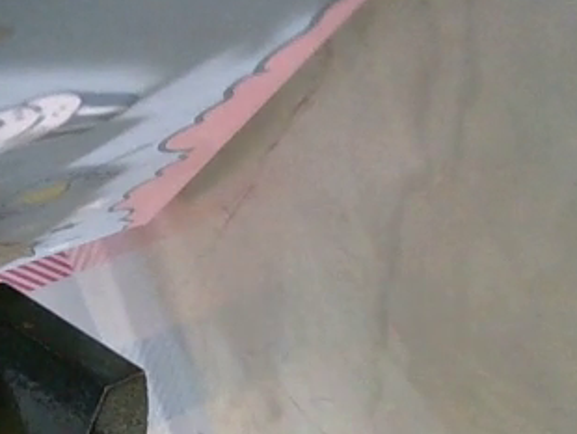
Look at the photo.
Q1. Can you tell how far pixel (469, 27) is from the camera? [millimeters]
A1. From where the picture was taken, pixel (469, 27) is about 63 millimeters away.

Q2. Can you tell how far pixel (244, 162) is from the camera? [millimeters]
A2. From where the picture was taken, pixel (244, 162) is about 122 millimeters away.

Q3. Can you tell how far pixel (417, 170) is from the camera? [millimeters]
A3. From where the picture was taken, pixel (417, 170) is about 77 millimeters away.

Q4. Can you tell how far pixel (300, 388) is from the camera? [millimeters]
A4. From where the picture was taken, pixel (300, 388) is about 140 millimeters away.

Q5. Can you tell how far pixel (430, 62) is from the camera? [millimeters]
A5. From where the picture was taken, pixel (430, 62) is about 69 millimeters away.

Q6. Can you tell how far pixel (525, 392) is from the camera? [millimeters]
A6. From where the picture was taken, pixel (525, 392) is about 73 millimeters away.

